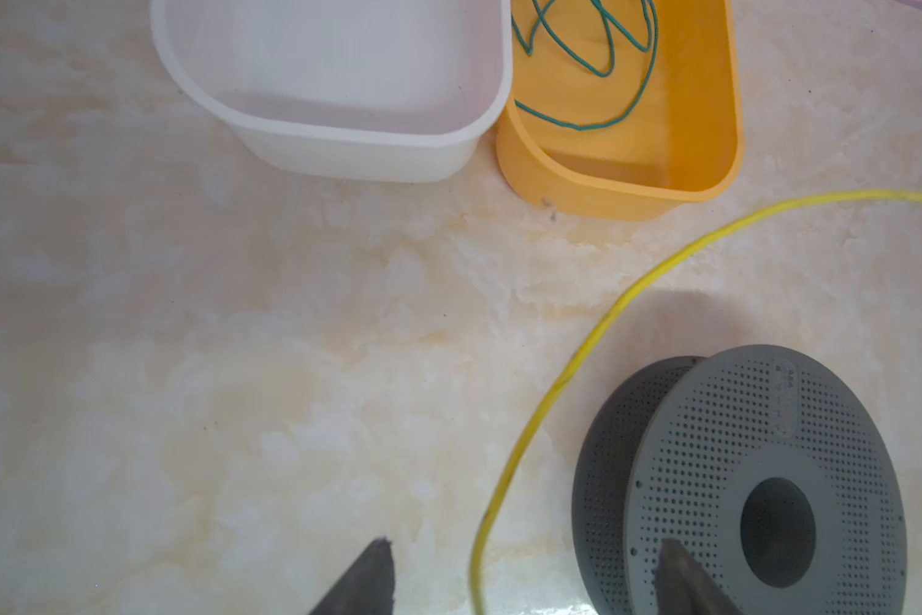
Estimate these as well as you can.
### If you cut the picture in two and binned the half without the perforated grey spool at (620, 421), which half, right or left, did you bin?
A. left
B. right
A.

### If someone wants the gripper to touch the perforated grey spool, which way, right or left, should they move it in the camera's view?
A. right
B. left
A.

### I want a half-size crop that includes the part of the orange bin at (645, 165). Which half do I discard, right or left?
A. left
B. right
A.

